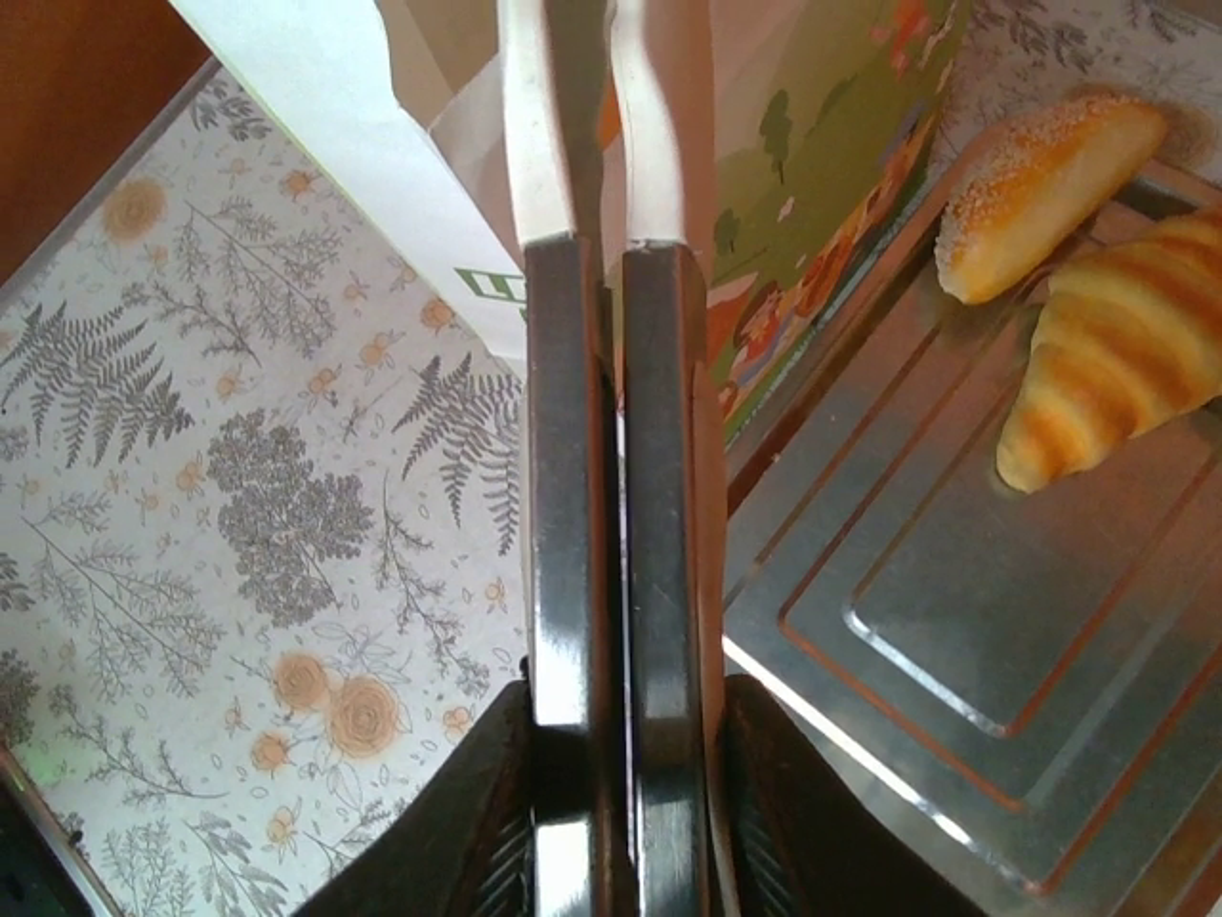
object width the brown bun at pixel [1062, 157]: 5 centimetres
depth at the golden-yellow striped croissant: 30 centimetres
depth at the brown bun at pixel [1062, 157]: 31 centimetres
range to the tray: 33 centimetres
